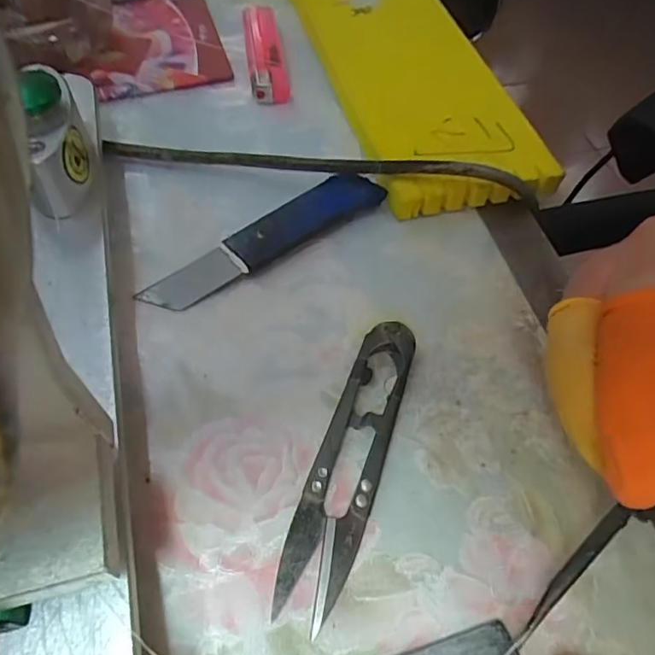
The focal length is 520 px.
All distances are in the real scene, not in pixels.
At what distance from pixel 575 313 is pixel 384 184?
0.11 m

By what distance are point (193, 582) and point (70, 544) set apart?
45 millimetres

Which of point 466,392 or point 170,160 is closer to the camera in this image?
point 466,392

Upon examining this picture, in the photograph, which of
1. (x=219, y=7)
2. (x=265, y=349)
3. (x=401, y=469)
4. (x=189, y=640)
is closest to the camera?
(x=189, y=640)

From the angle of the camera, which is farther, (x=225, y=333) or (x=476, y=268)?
(x=476, y=268)

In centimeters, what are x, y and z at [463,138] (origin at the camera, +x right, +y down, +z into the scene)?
(6.3, -8.7, 24.9)

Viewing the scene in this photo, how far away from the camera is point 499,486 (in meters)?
0.17

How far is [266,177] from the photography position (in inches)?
9.80

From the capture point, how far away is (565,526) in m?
0.16

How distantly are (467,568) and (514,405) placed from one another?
0.06 metres

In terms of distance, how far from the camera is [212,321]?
0.20m

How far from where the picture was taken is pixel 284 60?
297 millimetres

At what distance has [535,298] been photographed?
215 millimetres

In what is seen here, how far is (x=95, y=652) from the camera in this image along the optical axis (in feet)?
0.40

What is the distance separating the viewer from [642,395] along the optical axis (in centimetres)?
13.0

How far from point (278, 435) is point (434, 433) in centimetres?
5.3

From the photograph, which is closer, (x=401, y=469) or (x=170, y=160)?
(x=401, y=469)

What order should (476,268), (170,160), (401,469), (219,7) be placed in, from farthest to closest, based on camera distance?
(219,7) → (170,160) → (476,268) → (401,469)

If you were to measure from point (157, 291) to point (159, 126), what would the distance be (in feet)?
0.44

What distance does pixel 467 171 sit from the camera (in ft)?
0.75

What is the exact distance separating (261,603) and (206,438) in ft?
0.18

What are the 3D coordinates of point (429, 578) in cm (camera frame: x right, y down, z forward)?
(3.1, 7.5, 15.1)

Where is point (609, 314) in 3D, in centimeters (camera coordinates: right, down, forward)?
(7.9, -0.3, 14.6)
